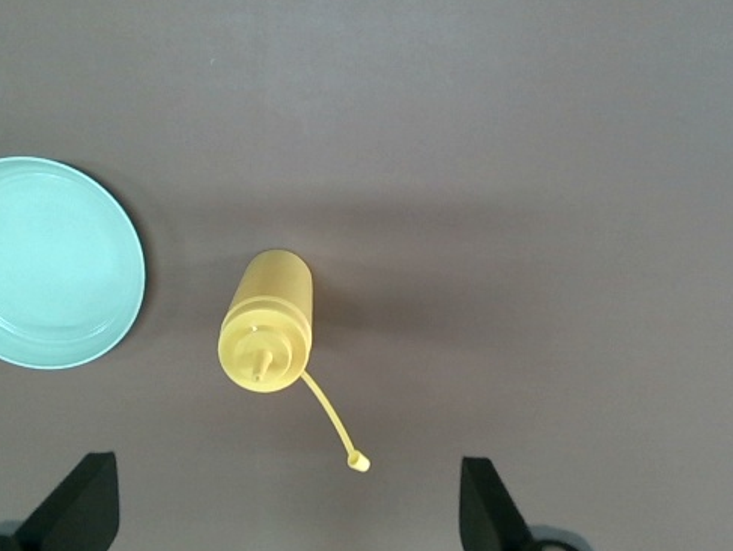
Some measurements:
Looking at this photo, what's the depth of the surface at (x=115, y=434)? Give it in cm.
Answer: 58.5 cm, roughly.
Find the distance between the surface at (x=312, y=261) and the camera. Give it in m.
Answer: Somewhere near 0.545 m.
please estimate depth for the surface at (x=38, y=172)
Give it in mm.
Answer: The surface at (x=38, y=172) sits about 494 mm away.
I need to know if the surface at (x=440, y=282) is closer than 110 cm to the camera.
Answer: Yes
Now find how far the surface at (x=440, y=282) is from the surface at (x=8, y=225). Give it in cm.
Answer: Around 40.3 cm, point to point.
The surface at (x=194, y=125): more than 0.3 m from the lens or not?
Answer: Yes
